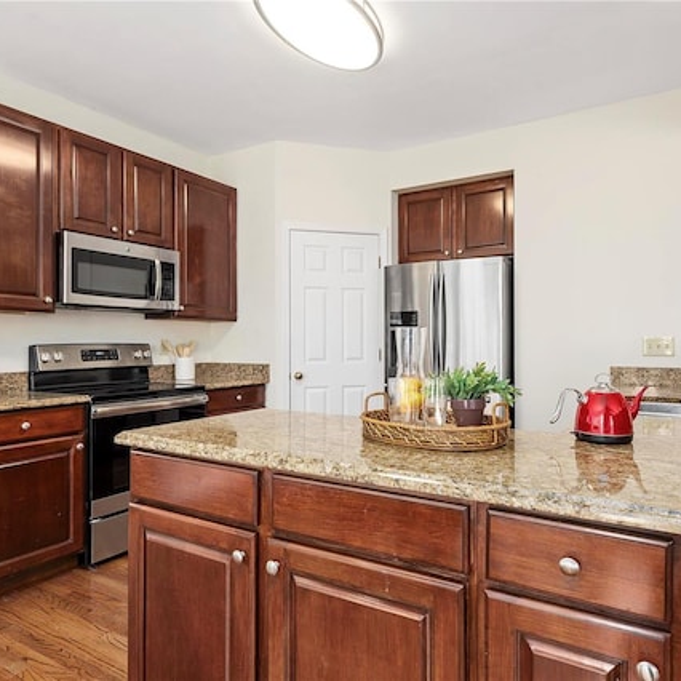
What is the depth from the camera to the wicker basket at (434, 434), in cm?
126.2
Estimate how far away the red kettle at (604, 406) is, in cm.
135.1
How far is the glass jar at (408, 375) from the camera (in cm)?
139.6
